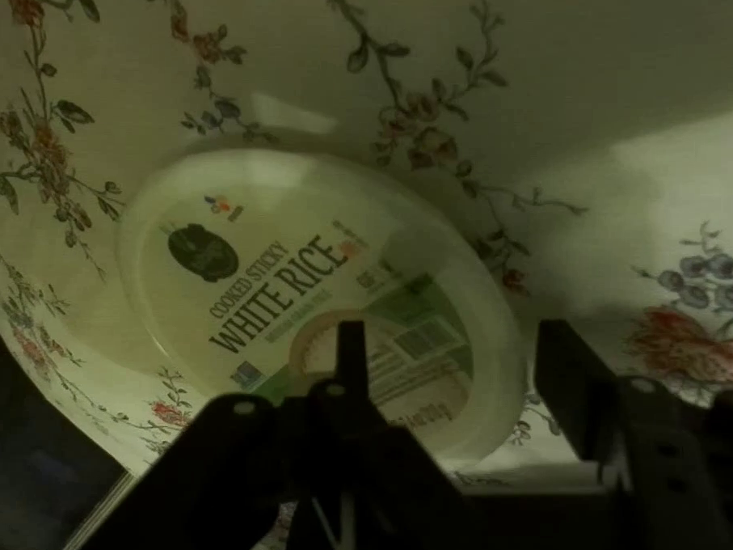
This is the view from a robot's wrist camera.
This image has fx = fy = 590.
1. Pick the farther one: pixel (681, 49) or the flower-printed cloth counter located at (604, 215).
The flower-printed cloth counter located at (604, 215).
